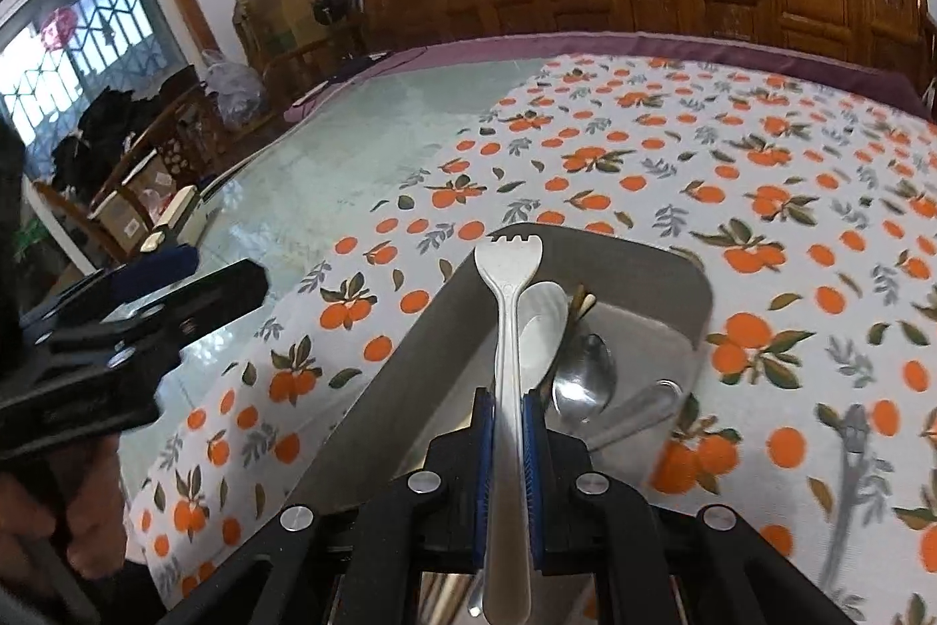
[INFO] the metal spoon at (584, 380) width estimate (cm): 3.3
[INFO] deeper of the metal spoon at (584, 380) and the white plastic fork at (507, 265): metal spoon
